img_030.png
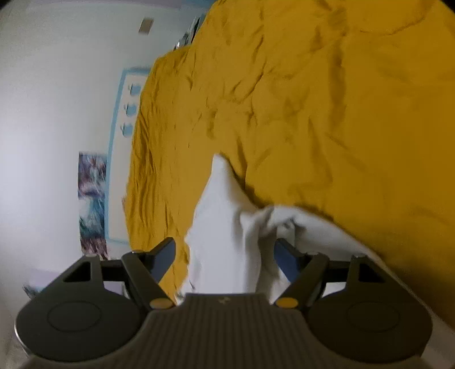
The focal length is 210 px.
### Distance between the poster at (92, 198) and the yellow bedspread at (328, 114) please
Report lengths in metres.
About 2.19 m.

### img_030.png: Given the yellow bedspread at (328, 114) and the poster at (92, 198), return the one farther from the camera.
The poster.

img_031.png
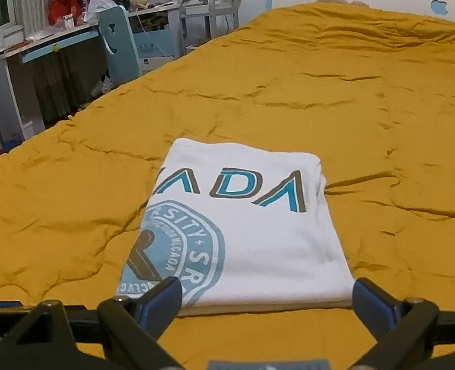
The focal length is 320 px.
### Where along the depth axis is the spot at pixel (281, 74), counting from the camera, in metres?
About 1.05 m.

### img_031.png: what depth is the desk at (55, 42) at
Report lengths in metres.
About 1.97 m.

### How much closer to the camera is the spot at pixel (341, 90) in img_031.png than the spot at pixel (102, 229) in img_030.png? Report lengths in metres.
1.07 m.

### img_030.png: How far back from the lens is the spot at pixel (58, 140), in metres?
About 1.48 m.

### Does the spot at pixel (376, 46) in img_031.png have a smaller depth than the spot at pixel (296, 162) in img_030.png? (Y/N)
N.

